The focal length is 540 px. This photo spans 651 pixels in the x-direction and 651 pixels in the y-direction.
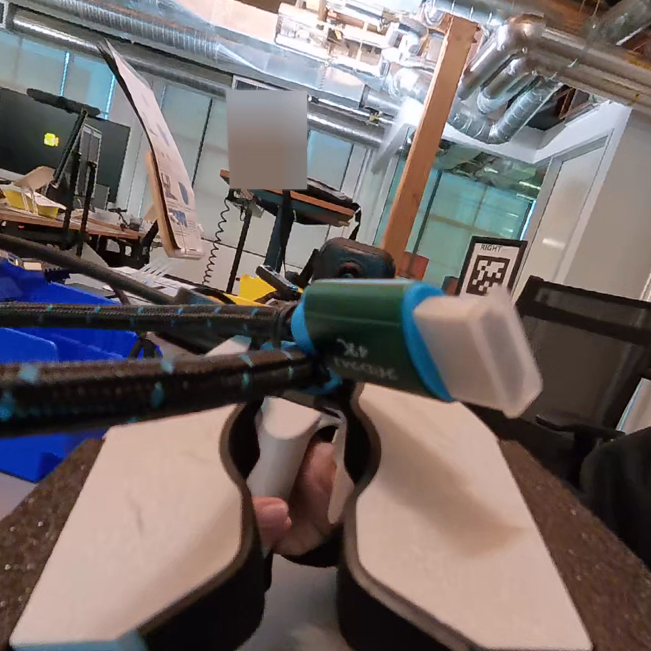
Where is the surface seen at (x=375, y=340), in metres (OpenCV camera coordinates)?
(0.007, 0.003, 0.079)

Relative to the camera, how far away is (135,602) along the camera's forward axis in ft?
0.204

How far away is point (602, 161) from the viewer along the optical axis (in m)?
4.125

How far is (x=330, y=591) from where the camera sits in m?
0.331

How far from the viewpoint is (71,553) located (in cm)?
6.8

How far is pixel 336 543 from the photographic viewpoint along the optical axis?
29.1cm

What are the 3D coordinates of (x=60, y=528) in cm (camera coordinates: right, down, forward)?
(-3.8, 2.9, 7.2)

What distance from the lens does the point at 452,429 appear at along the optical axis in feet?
0.312

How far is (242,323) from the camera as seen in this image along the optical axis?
0.437 feet

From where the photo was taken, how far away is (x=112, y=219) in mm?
5010

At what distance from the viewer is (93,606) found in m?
0.061

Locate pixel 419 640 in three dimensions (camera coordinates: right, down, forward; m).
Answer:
(0.011, 0.039, 0.063)
